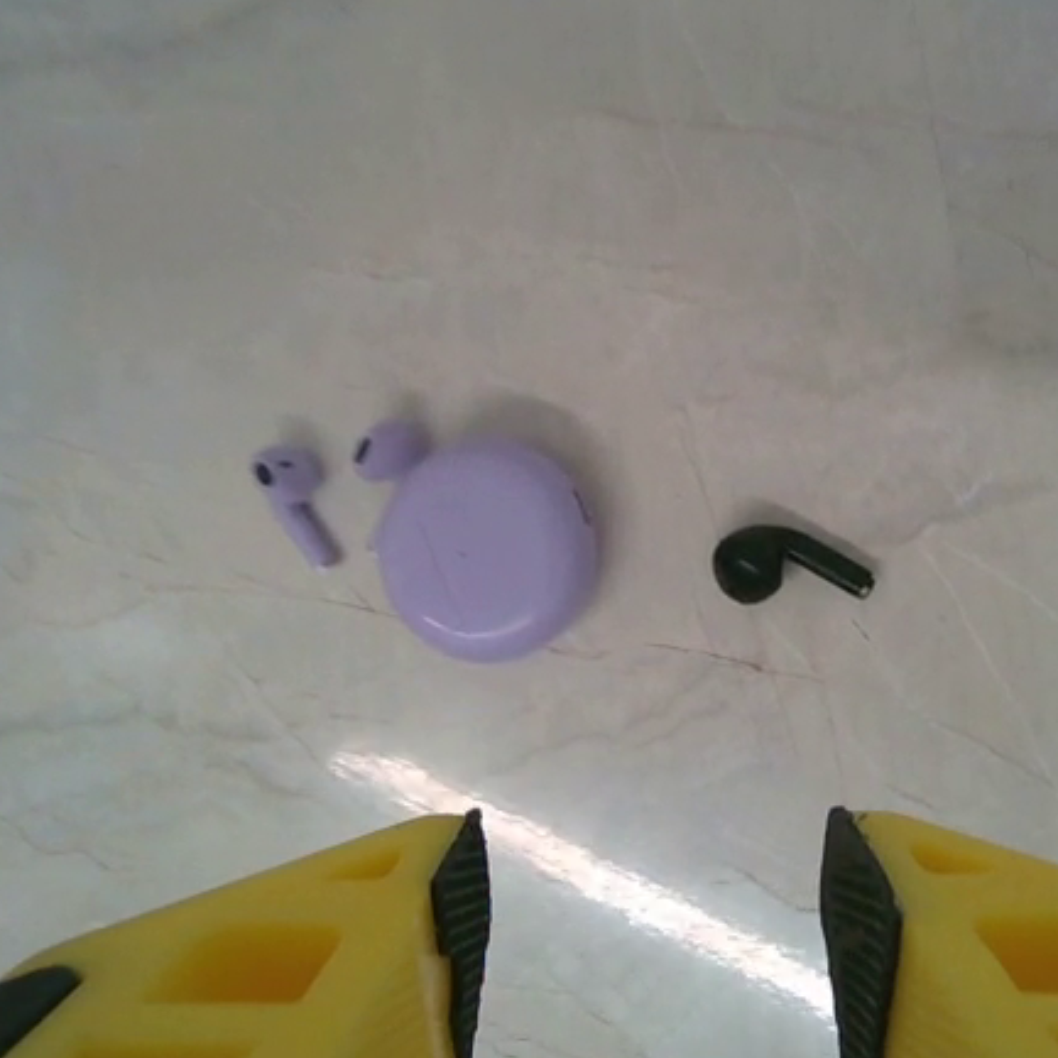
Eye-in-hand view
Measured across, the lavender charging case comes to 5.0 centimeters.
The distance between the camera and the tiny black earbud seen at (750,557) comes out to 19.7 centimeters.
